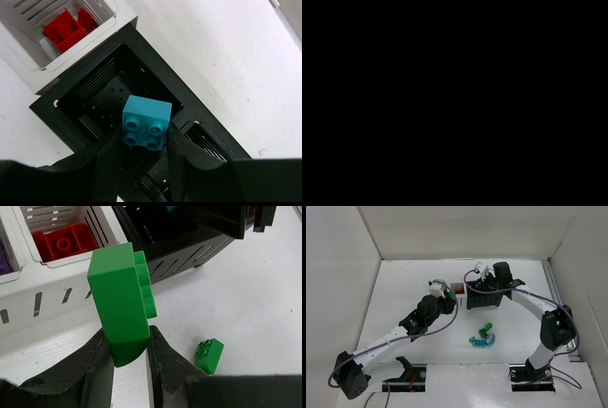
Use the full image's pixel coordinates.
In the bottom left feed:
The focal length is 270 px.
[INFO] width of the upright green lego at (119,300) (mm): 24
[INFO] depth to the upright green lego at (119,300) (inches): 4.4
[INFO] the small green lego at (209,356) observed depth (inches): 14.7
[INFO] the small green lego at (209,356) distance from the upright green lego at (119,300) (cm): 29.3
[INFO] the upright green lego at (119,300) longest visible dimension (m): 0.051
